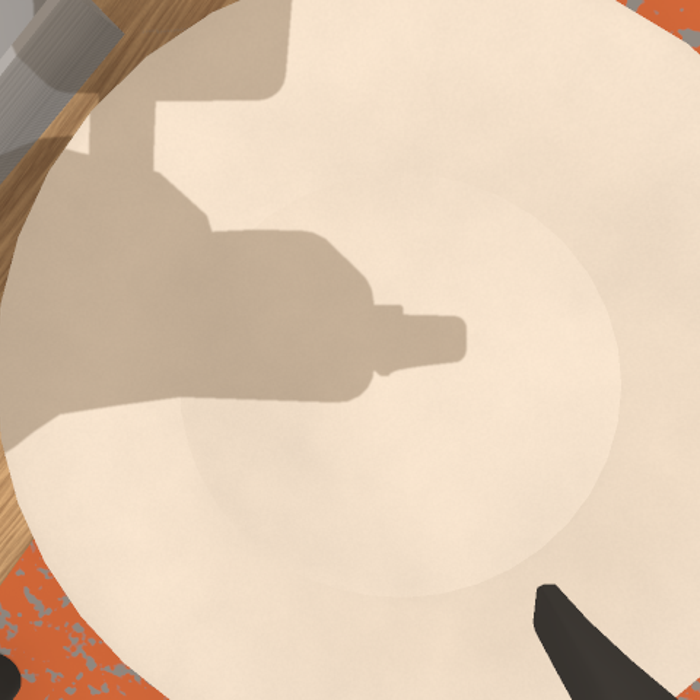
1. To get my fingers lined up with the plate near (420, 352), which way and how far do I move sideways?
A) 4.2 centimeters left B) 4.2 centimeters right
B
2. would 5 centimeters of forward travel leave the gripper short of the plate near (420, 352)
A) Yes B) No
A
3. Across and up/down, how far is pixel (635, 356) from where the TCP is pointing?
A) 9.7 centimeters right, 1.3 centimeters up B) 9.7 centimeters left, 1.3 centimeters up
A
